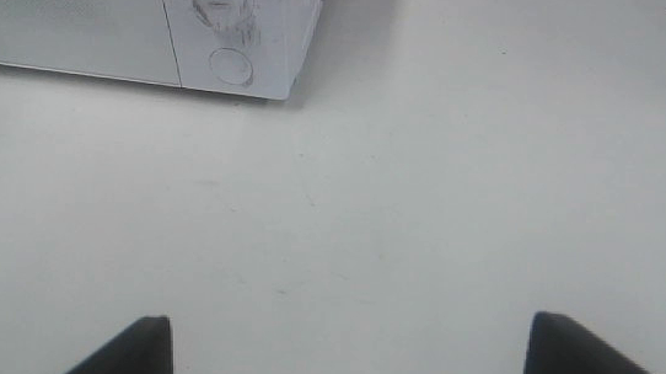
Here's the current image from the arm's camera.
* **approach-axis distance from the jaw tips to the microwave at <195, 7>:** 0.367 metres
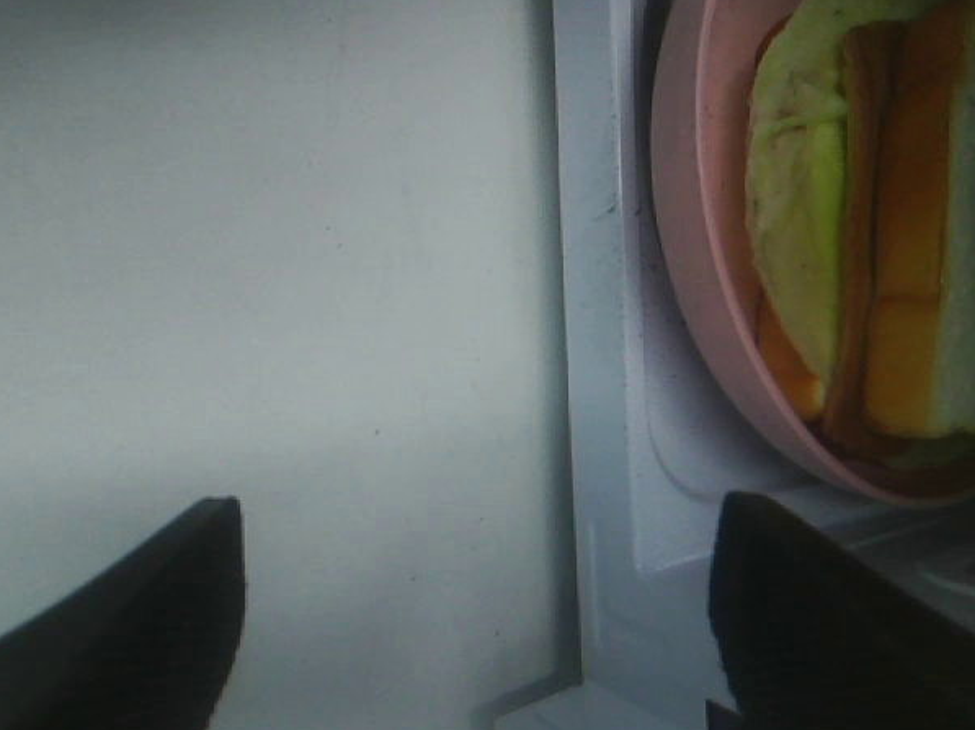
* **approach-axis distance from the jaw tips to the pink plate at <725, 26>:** 0.151 metres
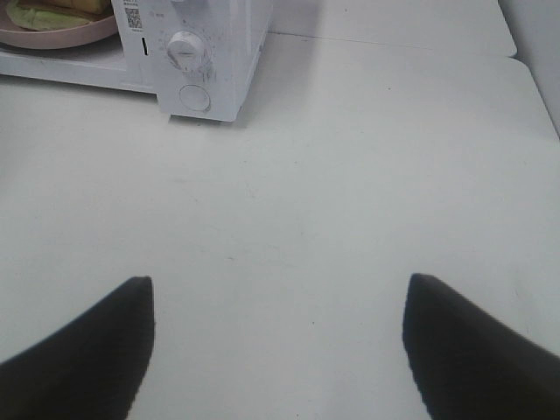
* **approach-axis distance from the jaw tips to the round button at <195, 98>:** 0.408 metres
